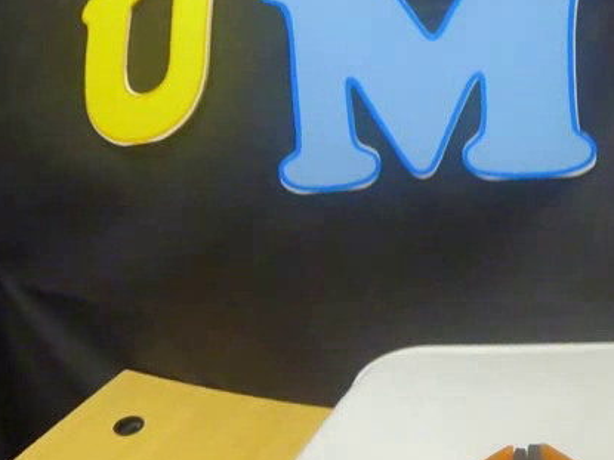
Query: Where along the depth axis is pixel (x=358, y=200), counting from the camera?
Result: Depth: 516 mm.
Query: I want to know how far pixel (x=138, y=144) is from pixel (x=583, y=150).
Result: About 566 mm apart.
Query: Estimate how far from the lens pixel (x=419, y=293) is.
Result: 520 mm, roughly.
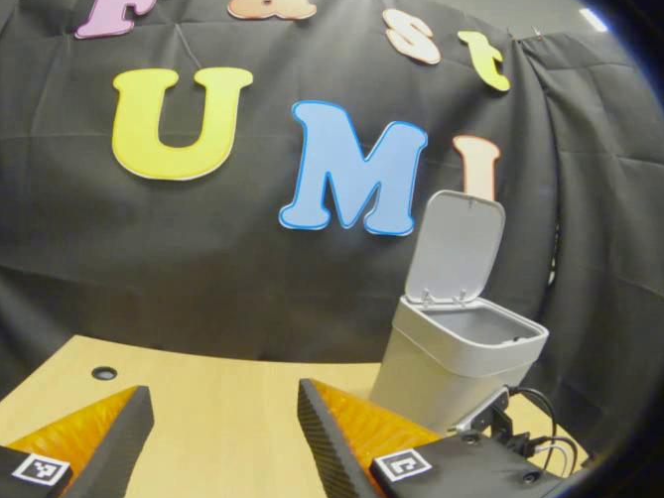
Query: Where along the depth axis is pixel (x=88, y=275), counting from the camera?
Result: Depth: 601 mm.
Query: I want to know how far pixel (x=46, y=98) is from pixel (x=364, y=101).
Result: About 813 mm apart.
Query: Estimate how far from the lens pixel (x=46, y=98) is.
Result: 460 mm, roughly.
